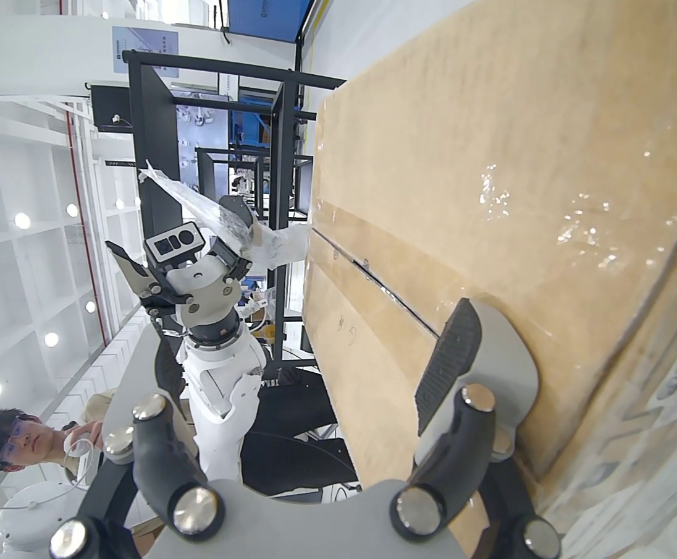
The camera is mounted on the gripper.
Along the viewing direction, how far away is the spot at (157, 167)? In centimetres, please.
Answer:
70.1 centimetres
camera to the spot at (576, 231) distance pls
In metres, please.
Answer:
0.071 metres
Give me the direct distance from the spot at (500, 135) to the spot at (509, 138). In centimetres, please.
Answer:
0.4 centimetres
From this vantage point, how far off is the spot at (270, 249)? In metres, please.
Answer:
0.319 metres
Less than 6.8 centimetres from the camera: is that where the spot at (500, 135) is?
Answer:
Nope
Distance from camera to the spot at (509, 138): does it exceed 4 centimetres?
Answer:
Yep
